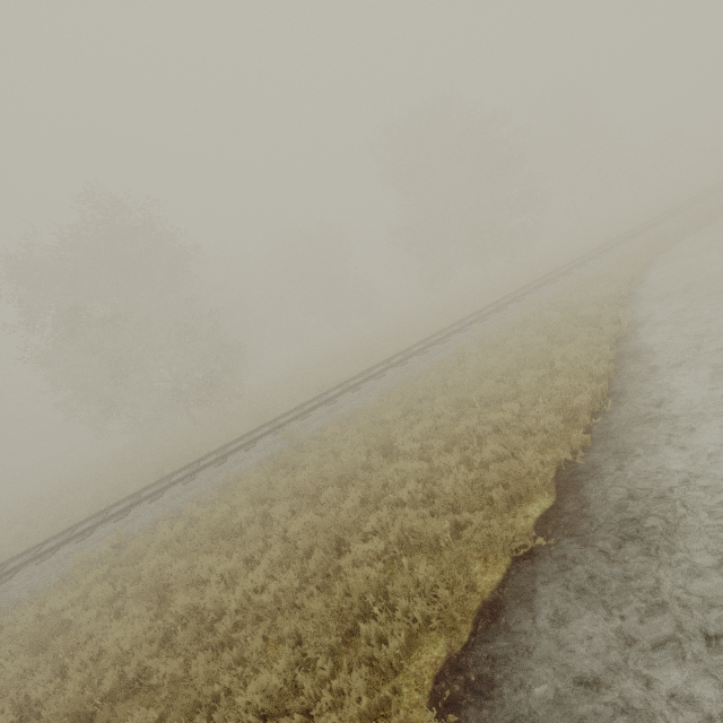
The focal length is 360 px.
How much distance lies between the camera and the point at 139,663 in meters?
6.04

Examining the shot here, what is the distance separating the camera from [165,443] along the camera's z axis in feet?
84.4

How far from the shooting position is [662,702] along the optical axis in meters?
3.30

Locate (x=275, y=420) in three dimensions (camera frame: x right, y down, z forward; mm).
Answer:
(-3915, 2687, 16375)

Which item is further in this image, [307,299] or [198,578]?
[307,299]

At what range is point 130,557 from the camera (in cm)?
1020

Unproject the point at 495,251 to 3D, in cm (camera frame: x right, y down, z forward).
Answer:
(1162, -956, 3138)

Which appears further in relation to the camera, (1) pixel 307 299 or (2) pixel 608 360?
(1) pixel 307 299

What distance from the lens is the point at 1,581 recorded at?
11836 millimetres

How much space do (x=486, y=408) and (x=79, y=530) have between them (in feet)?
51.0

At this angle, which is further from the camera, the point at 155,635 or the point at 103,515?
the point at 103,515

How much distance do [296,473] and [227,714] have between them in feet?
21.5

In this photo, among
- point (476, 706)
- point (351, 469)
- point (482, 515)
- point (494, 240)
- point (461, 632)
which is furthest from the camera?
point (494, 240)

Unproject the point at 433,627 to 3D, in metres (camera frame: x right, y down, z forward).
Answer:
(0.87, 3.24, 4.41)

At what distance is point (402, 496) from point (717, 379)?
22.2 feet

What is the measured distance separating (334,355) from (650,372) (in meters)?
26.0

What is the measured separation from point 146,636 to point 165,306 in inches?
1117

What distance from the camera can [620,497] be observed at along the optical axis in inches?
218

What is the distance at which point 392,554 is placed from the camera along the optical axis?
19.1 feet

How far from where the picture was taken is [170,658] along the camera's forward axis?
592cm

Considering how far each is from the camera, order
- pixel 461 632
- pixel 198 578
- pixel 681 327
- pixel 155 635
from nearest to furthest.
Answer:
pixel 461 632 < pixel 155 635 < pixel 198 578 < pixel 681 327
